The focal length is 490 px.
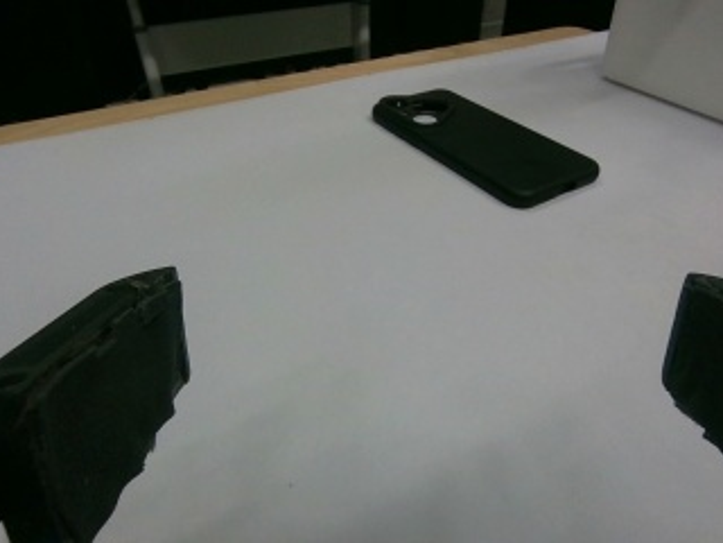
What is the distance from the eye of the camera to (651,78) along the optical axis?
409 millimetres

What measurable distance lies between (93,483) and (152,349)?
0.02 meters

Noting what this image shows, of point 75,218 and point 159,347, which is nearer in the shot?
point 159,347

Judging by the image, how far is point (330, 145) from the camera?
0.34 meters

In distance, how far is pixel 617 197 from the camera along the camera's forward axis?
0.957ft

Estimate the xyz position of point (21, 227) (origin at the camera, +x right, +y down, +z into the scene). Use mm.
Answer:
(-180, -24, 264)

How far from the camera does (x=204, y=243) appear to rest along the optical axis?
25.5 cm

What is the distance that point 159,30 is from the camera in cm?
146.8

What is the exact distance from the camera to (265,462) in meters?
0.16

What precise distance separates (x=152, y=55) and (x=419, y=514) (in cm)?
166.3

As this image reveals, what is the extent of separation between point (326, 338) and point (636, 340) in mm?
131

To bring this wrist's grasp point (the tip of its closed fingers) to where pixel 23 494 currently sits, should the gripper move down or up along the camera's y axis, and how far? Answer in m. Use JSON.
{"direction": "down", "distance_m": 0.019}

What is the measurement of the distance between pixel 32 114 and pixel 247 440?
5.902ft

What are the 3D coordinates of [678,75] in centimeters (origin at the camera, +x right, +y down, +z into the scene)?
(26.0, -16.0, 38.8)

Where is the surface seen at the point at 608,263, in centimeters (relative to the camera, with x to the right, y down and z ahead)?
(12.6, -0.4, 24.3)

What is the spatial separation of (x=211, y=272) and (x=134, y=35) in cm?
151.3

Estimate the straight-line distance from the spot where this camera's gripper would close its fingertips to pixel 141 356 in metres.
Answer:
0.06

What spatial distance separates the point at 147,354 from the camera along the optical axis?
7.7cm

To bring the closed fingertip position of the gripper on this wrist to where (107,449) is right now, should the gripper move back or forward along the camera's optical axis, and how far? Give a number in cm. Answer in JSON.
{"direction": "back", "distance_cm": 4.4}

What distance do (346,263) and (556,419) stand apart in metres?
0.12

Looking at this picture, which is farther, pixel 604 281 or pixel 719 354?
pixel 604 281

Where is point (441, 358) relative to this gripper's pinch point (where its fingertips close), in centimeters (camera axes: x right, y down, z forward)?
(1.8, 2.8, 8.4)

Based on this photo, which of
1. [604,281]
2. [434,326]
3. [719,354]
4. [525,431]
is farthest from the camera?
[604,281]

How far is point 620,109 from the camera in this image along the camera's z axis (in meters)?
0.40

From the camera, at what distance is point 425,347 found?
201 mm

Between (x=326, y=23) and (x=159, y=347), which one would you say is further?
(x=326, y=23)

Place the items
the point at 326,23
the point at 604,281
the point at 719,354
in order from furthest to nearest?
the point at 326,23 → the point at 604,281 → the point at 719,354
